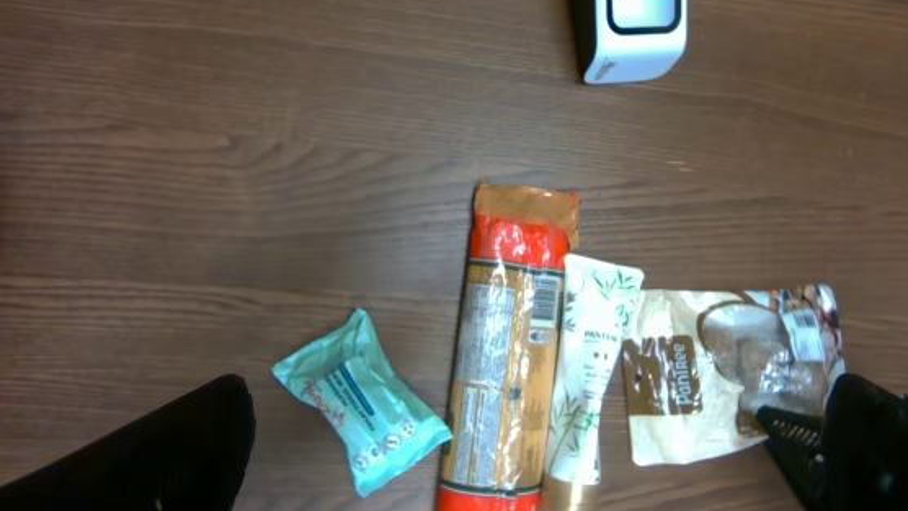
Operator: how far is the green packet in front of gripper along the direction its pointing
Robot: Close to 23.8 cm.
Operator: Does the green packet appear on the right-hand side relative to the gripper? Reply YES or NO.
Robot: NO
